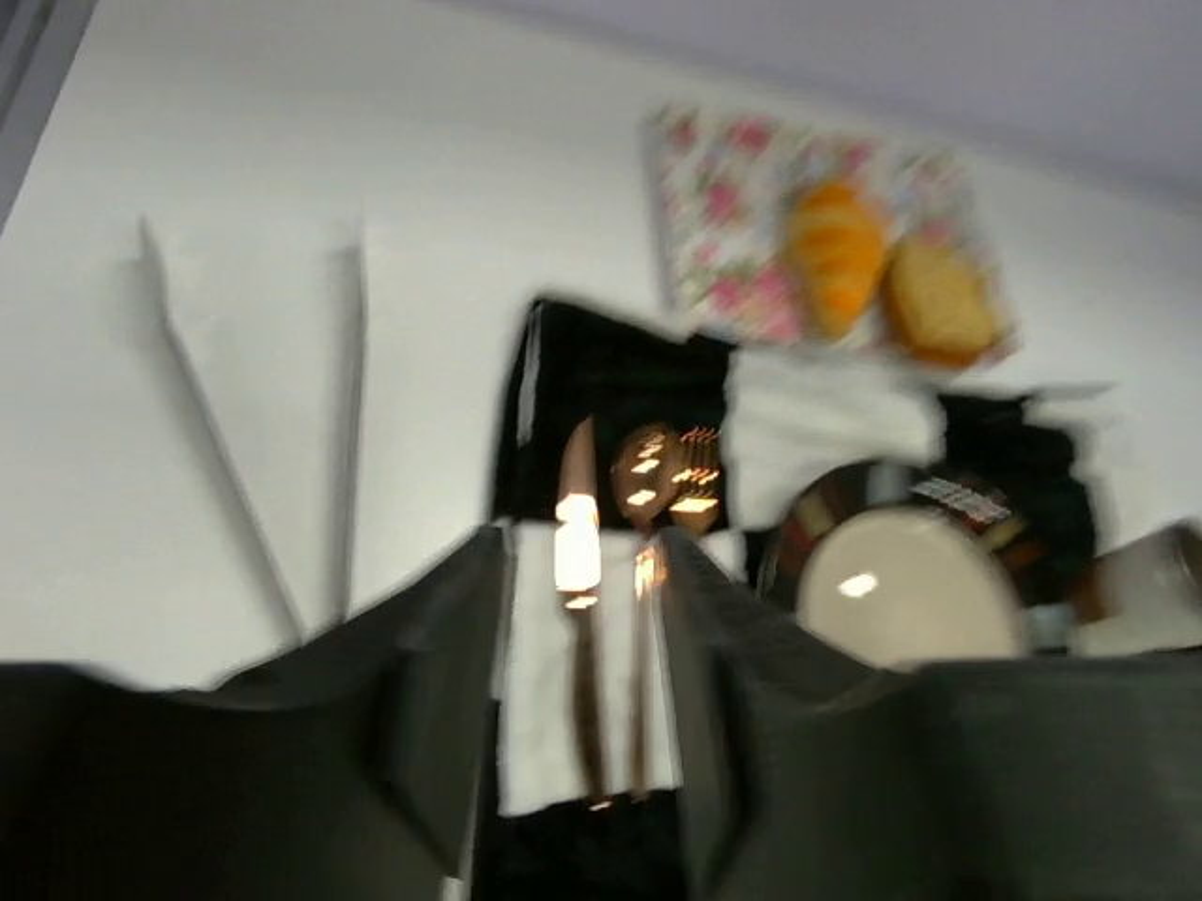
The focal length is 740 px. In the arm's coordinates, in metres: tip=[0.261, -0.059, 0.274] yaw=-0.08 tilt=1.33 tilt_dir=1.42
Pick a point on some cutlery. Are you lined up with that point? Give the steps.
Cutlery: at (639, 543)
Spot straight below the gripper: (459, 694)
Error right in the picture ≈ 0.097 m
Error up in the picture ≈ 0.088 m
Picture right, in the arm's axes = (cos(yaw), sin(yaw)) = (cos(-0.08), sin(-0.08)) = (0.997, -0.080)
Picture up, in the arm's axes = (-sin(yaw), cos(yaw)) = (0.080, 0.997)
Move = error right · picture right + error up · picture up = 0.097 · (0.997, -0.080) + 0.088 · (0.080, 0.997) = (0.104, 0.080) m
New position = tip + move = (0.261, -0.059) + (0.104, 0.080) = (0.365, 0.021) m
Distance to move = √(0.104² + 0.080²) = 0.131 m
Lined up (within 0.02 m)? 0.131 ≥ 0.02, so no
